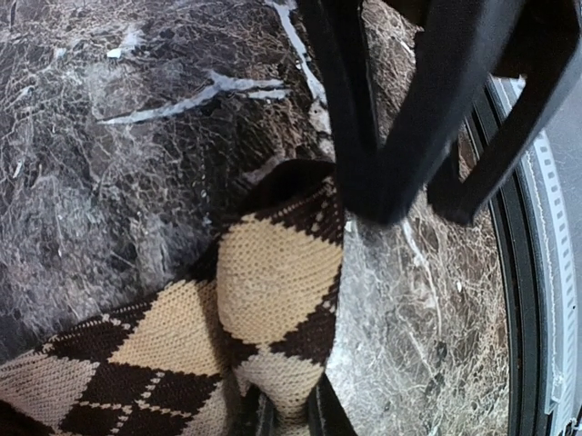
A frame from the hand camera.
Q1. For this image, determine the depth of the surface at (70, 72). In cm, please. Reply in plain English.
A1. It's roughly 9.1cm from the lens.

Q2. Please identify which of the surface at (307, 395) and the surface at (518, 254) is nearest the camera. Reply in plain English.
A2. The surface at (307, 395), I think.

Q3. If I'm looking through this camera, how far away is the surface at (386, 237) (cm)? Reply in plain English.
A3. Roughly 12.4cm from the viewpoint.

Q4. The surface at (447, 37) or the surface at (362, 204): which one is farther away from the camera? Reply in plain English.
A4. I think the surface at (362, 204).

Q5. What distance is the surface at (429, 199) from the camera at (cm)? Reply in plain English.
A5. The depth is 10.3cm.

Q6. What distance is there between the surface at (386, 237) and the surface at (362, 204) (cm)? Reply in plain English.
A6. They're about 6.0cm apart.

